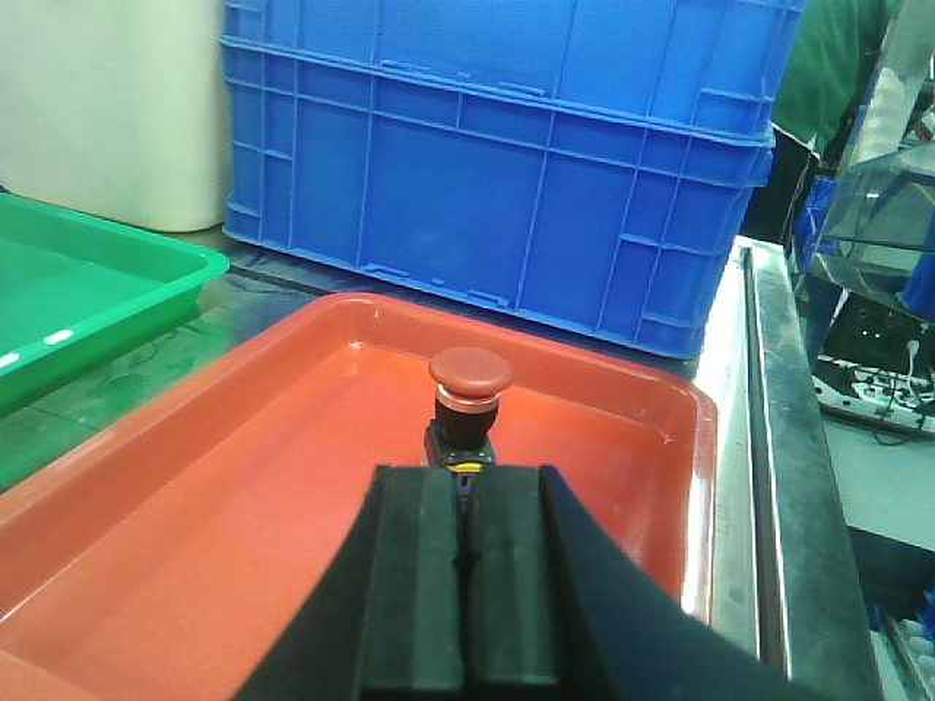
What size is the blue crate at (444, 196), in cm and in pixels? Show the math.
Actual span ≈ 39.6 cm
Edge pixels: (234, 159), (729, 248)
Span in the image = √((729 − 234)² + (248 − 159)²) = 503 px
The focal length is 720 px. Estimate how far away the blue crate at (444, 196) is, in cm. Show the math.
Depth = focal length × actual span / span in the image = 720 × 39.6 / 503 = 56.7 cm
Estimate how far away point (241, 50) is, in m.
0.561
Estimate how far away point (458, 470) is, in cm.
31.7
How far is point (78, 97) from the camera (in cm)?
58.9
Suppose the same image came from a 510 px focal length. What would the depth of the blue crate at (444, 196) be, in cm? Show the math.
Depth = focal length × actual span / span in the image = 510 × 39.6 / 503 = 40.2 cm
